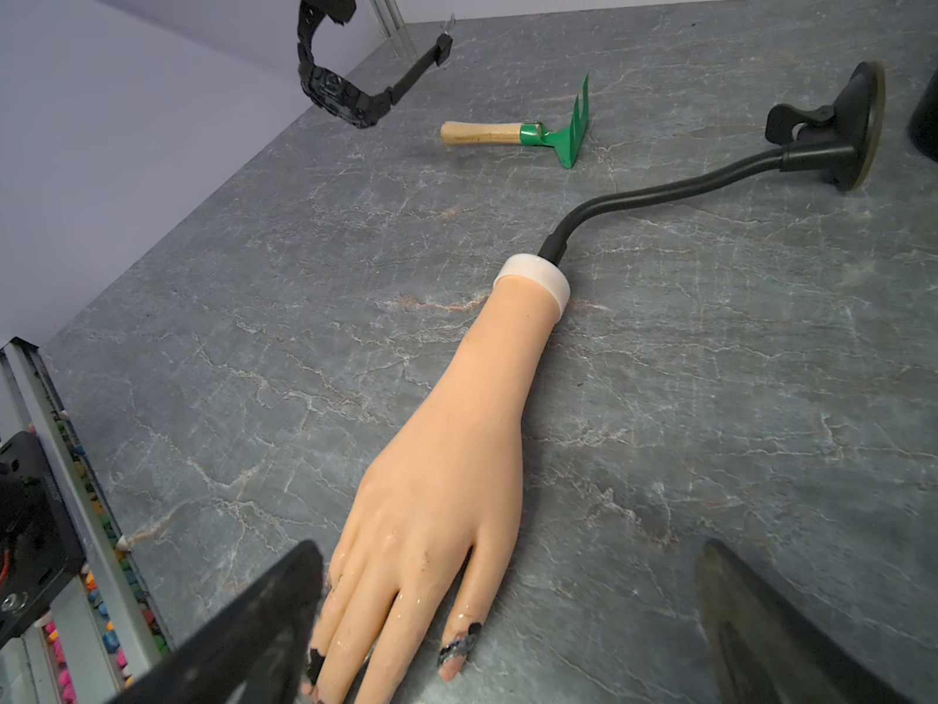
Relative to where the gripper currently aims, the black watch at [336, 95] lies one hundred twenty-nine millimetres left and one hundred eleven millimetres up.
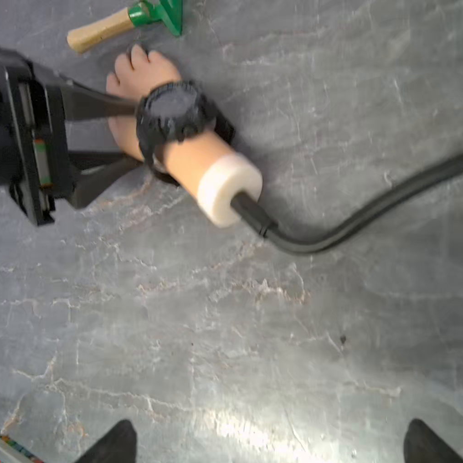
Relative to where the gripper currently aims, the black gooseneck stalk lies eighty-four millimetres right and thirty-five millimetres up.
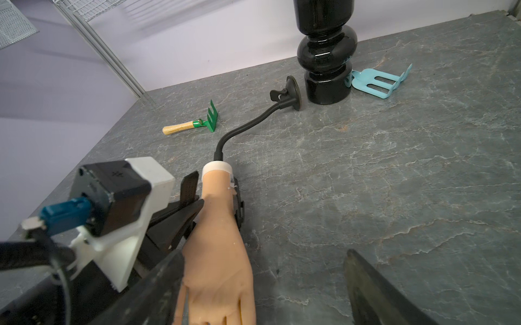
Relative to where the gripper currently aims, the black vase at [327, 70] lies one hundred twelve millimetres right and seventy-four millimetres up.
